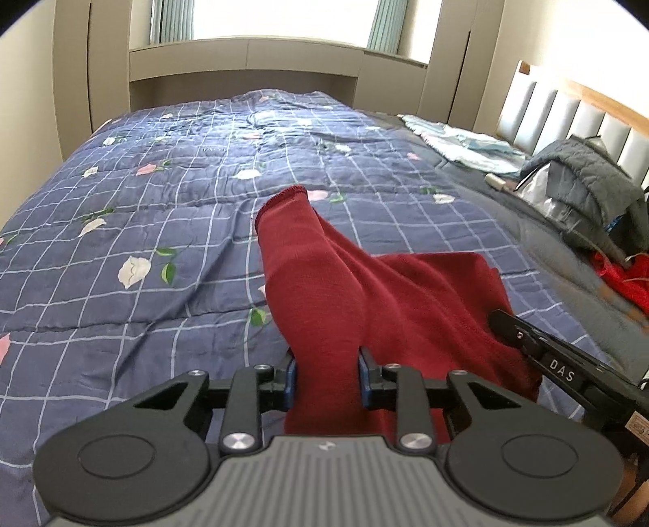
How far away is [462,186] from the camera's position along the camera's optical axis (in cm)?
70.9

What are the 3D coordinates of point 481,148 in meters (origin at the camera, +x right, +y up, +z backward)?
(0.626, 0.471, -1.036)

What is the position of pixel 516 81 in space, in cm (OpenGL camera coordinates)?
(111.3, 109.1, -126.3)

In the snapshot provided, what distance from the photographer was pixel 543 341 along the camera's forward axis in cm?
18.2

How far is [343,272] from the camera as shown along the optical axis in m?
0.163

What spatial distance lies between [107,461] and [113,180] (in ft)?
1.967

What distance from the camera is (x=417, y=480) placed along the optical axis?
0.147ft

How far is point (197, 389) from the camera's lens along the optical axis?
0.265ft

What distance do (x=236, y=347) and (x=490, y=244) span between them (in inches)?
15.58

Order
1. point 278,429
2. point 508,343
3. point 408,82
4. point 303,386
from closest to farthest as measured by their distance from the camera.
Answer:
point 303,386 < point 278,429 < point 508,343 < point 408,82

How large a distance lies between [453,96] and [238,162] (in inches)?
75.26

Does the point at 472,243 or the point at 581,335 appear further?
the point at 472,243

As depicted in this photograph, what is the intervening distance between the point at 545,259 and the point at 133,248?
2.333 feet

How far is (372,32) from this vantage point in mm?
1741

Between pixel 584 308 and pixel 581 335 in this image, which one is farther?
pixel 584 308

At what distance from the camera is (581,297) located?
407 millimetres

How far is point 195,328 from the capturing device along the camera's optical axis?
0.847ft

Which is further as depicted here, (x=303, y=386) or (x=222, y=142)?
(x=222, y=142)

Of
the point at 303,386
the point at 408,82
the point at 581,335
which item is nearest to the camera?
the point at 303,386

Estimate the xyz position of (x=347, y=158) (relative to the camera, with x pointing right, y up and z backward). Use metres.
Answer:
(0.048, 0.224, -0.617)

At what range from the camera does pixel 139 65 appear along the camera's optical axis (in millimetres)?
1176

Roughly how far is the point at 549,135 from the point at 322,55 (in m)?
1.317

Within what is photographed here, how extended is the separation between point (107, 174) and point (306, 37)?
6.467ft
